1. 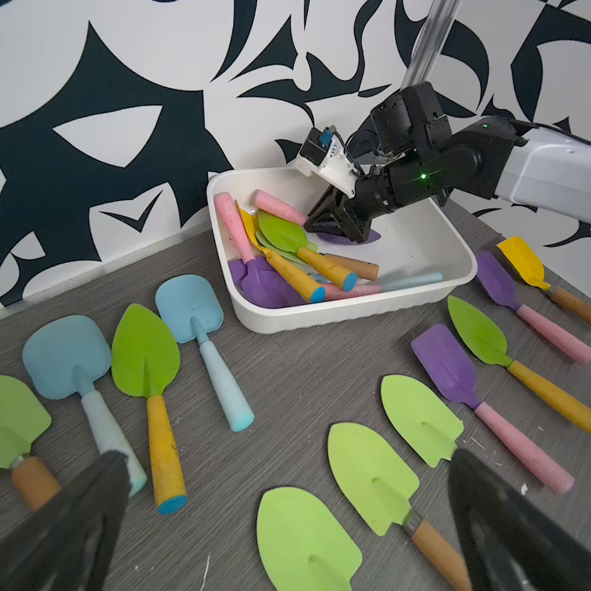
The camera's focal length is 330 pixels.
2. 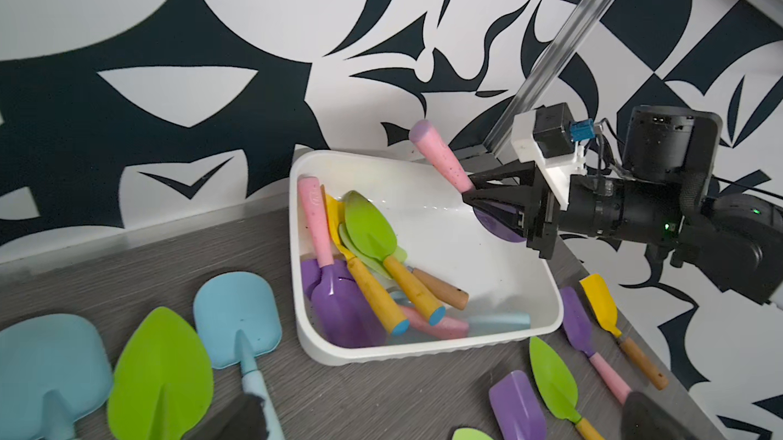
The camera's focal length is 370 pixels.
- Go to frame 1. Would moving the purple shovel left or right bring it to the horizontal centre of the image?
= left
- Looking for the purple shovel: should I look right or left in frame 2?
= right
